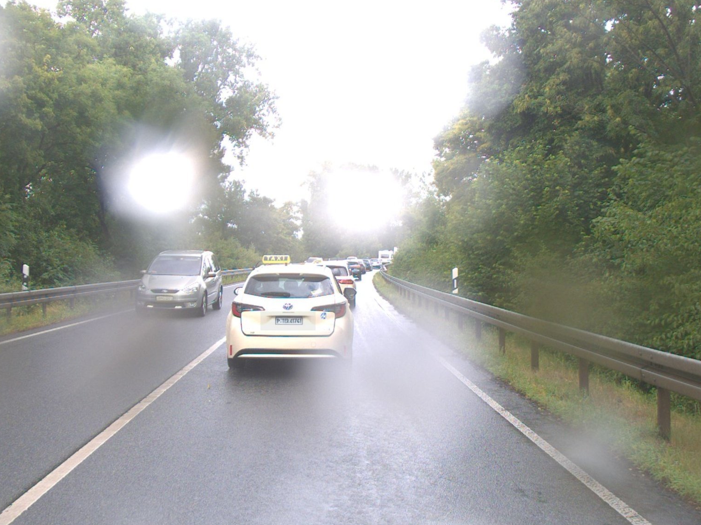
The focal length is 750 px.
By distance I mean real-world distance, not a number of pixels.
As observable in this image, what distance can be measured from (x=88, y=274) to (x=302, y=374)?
62.8ft

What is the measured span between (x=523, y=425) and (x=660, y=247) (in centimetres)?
433

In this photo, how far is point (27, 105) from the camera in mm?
22053

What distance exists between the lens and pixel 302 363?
997 cm

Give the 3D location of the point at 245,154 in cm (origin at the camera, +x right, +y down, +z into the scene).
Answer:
(-952, -936, 6763)

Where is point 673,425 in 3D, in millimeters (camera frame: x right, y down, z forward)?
(2841, 1368, 6671)

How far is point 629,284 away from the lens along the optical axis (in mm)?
10568

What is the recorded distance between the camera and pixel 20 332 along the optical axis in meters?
15.0

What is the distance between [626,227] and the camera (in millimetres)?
11981

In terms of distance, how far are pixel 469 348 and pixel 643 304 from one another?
2877 millimetres

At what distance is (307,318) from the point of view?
948cm

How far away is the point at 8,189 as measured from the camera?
990 inches

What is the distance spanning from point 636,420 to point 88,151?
2498 cm

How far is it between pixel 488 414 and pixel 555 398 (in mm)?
833

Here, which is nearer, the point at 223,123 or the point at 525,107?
the point at 525,107

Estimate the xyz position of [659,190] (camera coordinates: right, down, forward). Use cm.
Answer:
(549, -122, 1347)

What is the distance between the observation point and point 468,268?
1953 centimetres

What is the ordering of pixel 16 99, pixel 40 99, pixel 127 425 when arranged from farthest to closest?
pixel 40 99, pixel 16 99, pixel 127 425

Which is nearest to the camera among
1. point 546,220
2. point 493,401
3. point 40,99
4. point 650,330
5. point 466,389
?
point 493,401

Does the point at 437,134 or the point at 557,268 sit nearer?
the point at 557,268

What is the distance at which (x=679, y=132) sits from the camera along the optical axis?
19521mm

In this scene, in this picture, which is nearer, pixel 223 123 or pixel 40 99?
pixel 40 99

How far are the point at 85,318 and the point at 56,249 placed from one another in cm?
787
